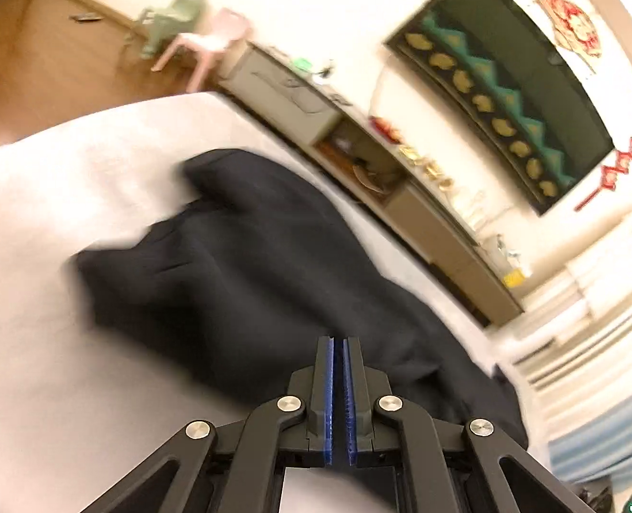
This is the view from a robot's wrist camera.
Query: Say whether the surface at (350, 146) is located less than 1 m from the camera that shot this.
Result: nope
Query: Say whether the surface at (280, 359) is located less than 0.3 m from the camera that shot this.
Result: yep
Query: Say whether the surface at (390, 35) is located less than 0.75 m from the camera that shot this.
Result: nope
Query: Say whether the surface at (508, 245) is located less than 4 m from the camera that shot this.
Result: yep
